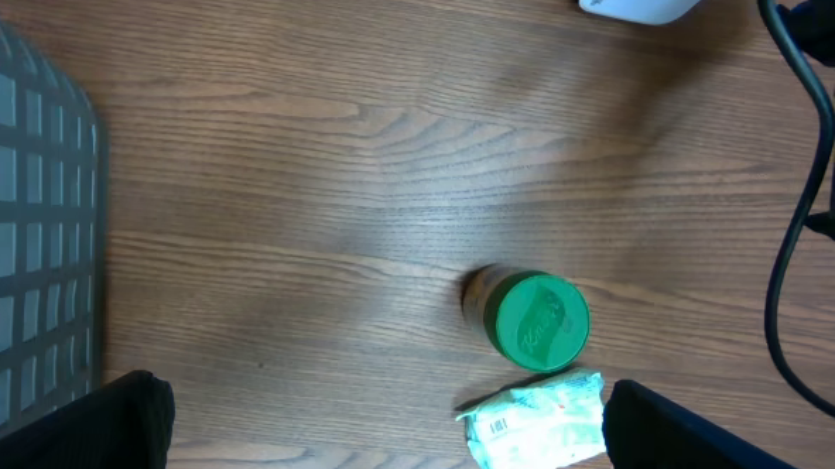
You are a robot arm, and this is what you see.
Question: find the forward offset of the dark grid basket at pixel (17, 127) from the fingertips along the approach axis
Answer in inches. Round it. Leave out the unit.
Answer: 6

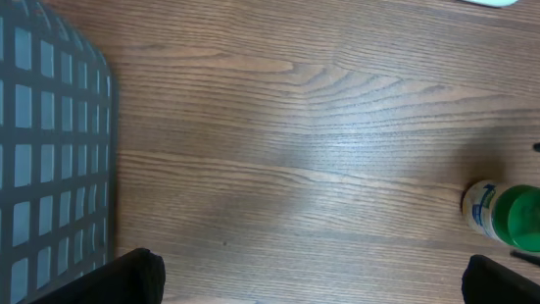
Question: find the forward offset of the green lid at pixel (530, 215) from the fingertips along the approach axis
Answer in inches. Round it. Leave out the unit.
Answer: 7

